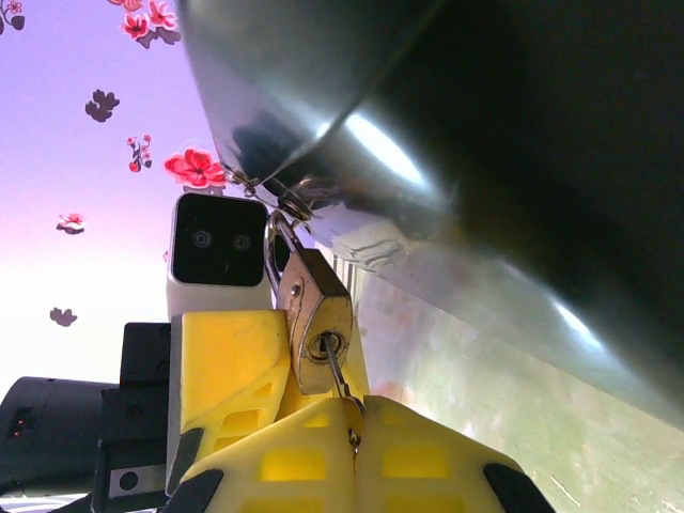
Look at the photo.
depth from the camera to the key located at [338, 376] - 10 centimeters.
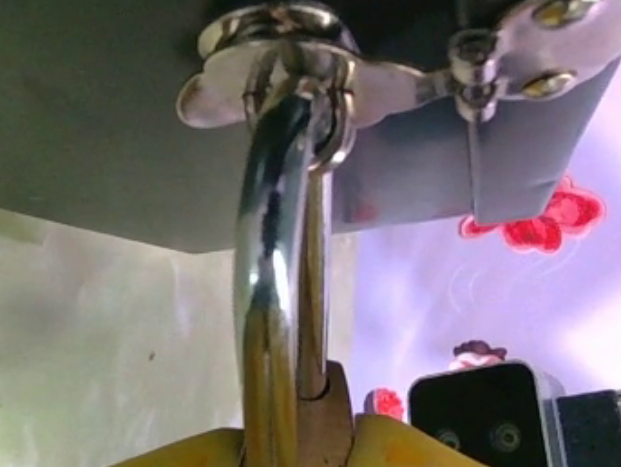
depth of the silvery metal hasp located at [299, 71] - 6 centimeters.
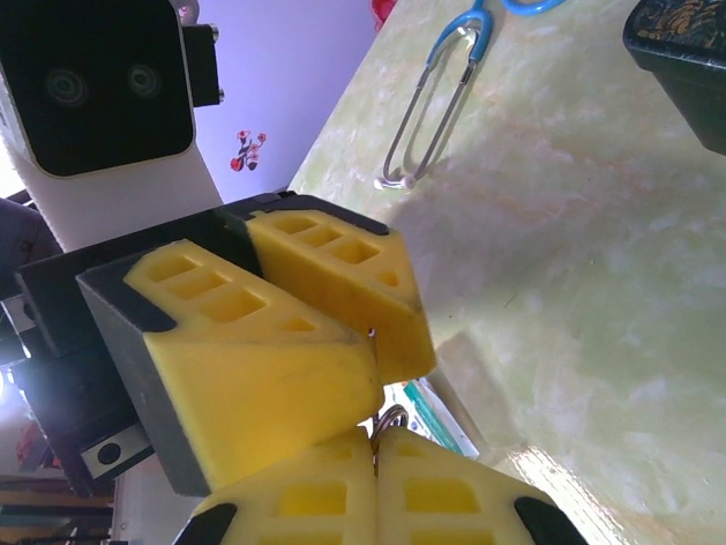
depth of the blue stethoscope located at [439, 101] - 42 centimeters.
